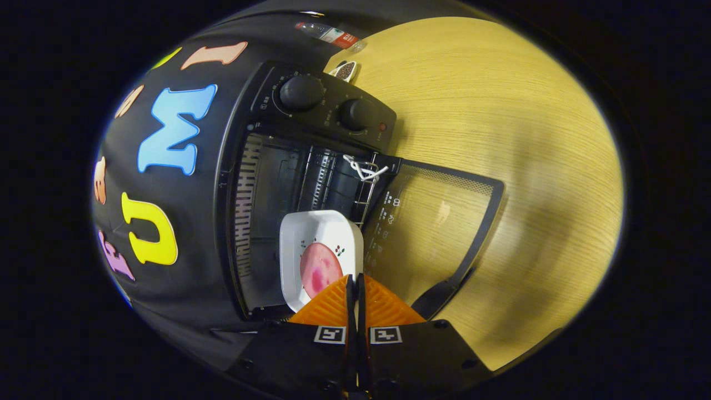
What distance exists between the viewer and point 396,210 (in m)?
0.212

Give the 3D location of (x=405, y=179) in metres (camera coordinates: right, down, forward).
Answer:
(0.053, -0.037, 0.204)

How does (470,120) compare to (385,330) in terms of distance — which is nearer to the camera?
(385,330)

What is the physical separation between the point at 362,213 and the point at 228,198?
0.138 metres

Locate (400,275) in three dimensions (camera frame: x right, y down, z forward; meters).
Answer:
(0.048, 0.094, 0.201)

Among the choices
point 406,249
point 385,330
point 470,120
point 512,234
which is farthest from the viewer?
point 406,249

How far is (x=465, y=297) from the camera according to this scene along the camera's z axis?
14.0 cm

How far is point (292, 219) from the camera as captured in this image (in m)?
0.202

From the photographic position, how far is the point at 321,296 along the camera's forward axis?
0.107 metres

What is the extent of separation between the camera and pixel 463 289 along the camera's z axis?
0.471 ft

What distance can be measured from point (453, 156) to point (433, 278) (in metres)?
0.147

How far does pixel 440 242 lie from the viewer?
169 mm

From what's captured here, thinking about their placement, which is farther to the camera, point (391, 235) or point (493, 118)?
point (391, 235)

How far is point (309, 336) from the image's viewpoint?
0.184 feet

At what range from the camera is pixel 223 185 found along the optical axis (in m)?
0.110

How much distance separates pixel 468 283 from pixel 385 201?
14.6 centimetres

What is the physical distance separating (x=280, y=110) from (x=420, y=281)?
0.234 meters
